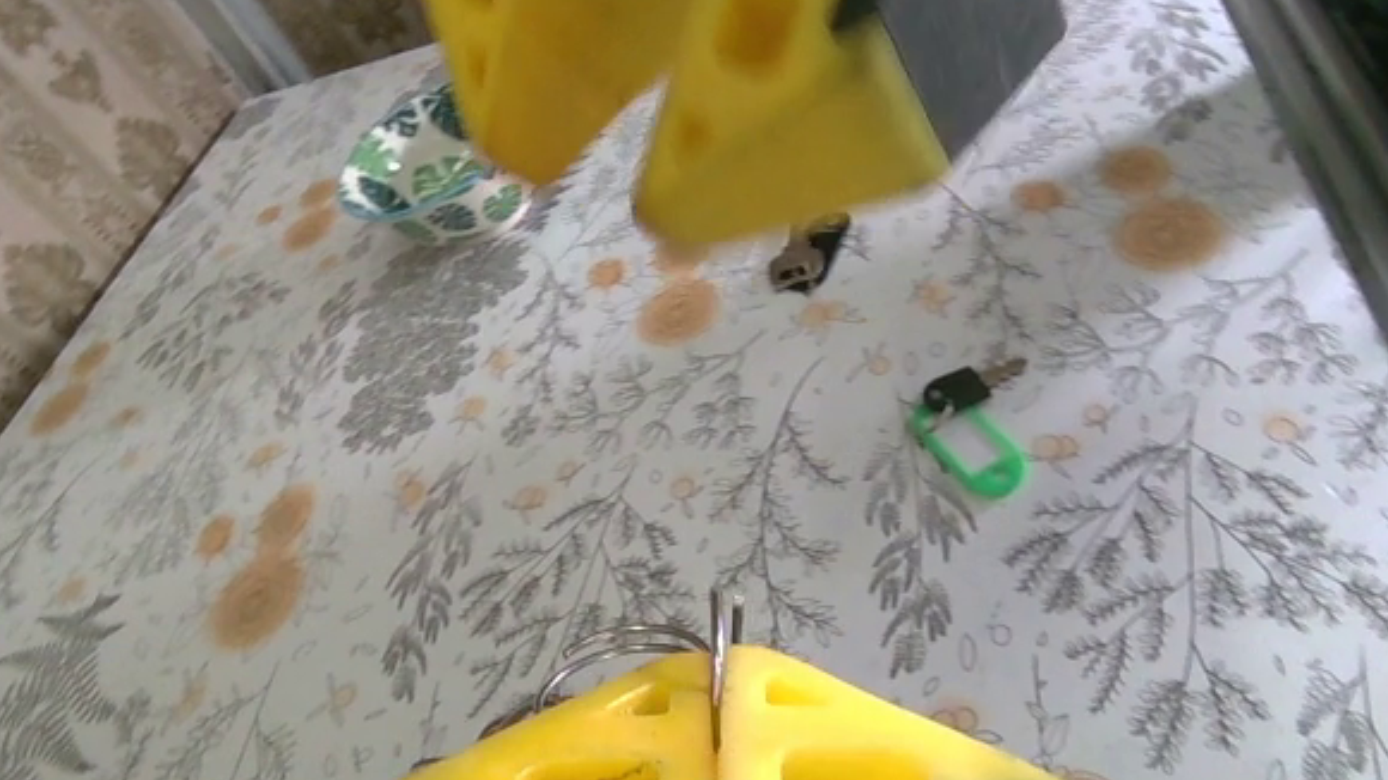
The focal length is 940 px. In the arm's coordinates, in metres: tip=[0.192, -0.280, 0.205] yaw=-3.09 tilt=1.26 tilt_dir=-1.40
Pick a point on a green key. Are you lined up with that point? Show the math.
Green key: pixel (965, 448)
Spot straight below the gripper: below the picture
Error right in the picture ≈ 0.025 m
Error up in the picture ≈ 0.165 m
Picture right, in the arm's axes = (cos(yaw), sin(yaw)) = (cos(-3.09), sin(-3.09)) = (-0.999, -0.052)
Picture up, in the arm's axes = (-sin(yaw), cos(yaw)) = (0.052, -0.999)
Move = error right × picture right + error up × picture up = 0.025 × (-0.999, -0.052) + 0.165 × (0.052, -0.999) = (-0.016, -0.166) m
Target = tip + move = (0.192, -0.280) + (-0.016, -0.166) = (0.176, -0.446) m
Distance to move = √((-0.016)² + (-0.166)²) = 0.167 m
Lined up (within 0.02 m)? 0.167 ≥ 0.02, so no
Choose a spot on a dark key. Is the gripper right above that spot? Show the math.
Dark key: pixel (807, 254)
Spot straight below the gripper: below the picture
Error right in the picture ≈ -0.019 m
Error up in the picture ≈ 0.281 m
Picture right, in the arm's axes = (cos(yaw), sin(yaw)) = (cos(-3.09), sin(-3.09)) = (-0.999, -0.052)
Picture up, in the arm's axes = (-sin(yaw), cos(yaw)) = (0.052, -0.999)
Move = error right × picture right + error up × picture up = -0.019 × (-0.999, -0.052) + 0.281 × (0.052, -0.999) = (0.034, -0.280) m
Target = tip + move = (0.192, -0.280) + (0.034, -0.280) = (0.226, -0.560) m
Distance to move = √(0.034² + (-0.280)²) = 0.282 m
Lined up (within 0.02 m)? 0.282 ≥ 0.02, so no
